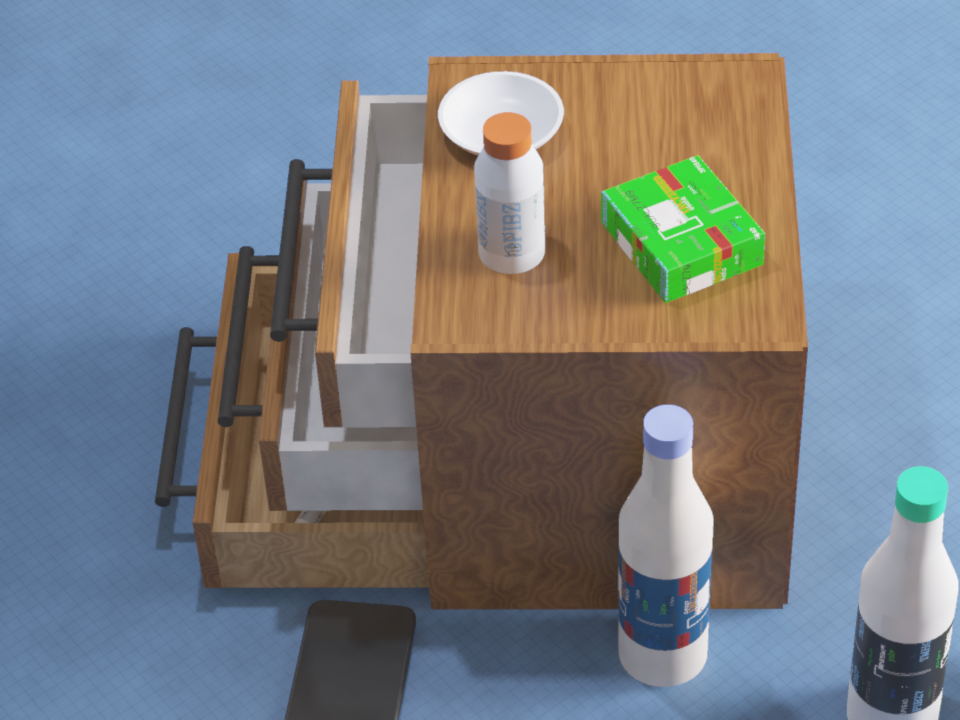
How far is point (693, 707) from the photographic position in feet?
5.700

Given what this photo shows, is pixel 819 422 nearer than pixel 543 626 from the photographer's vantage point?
No

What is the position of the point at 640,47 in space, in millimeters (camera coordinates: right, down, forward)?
(135, -264, 2205)

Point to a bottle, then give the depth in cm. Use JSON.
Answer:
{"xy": [665, 558], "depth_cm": 165.1}

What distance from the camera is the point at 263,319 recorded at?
1974 mm

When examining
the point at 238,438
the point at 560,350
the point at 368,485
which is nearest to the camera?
the point at 560,350

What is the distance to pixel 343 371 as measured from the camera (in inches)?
64.91

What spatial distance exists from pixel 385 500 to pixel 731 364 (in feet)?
0.877

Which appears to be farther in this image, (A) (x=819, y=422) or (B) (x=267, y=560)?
(A) (x=819, y=422)

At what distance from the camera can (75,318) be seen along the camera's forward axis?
6.590ft

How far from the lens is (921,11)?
2.224 m

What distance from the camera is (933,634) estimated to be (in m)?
1.623

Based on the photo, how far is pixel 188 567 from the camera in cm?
183.5

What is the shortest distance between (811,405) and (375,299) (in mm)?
359

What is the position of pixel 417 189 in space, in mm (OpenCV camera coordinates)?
(-44, -120, 1835)

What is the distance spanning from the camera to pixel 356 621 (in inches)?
70.35

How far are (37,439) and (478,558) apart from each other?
0.372m

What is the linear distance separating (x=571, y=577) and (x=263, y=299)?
13.75 inches
